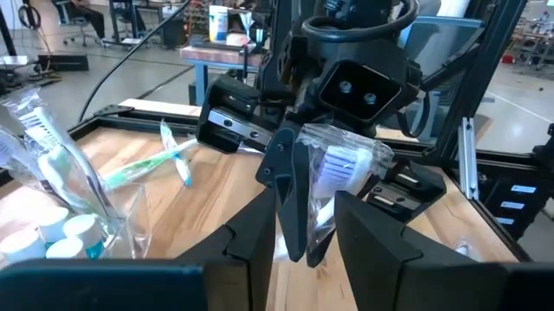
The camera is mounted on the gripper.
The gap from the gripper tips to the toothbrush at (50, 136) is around 7.8 inches.
